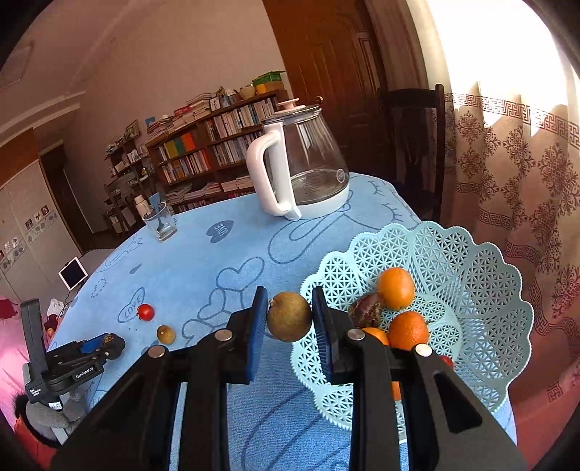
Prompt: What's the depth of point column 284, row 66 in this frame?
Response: 1476 mm.

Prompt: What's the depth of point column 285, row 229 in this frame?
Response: 382 mm.

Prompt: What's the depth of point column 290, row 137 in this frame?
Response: 336 mm.

